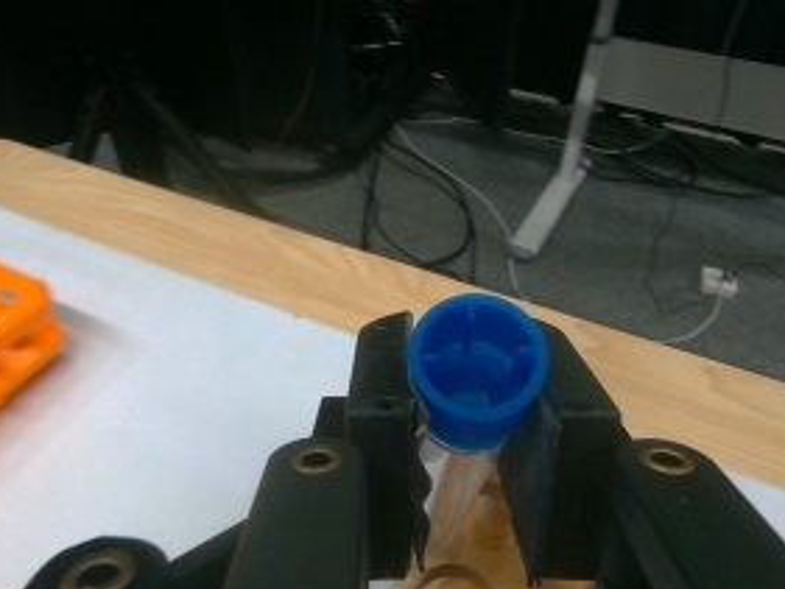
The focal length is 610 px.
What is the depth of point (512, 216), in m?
1.581
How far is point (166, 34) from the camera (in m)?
1.380
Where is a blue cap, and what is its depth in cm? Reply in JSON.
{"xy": [476, 344], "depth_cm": 8.9}
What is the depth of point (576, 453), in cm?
7.5
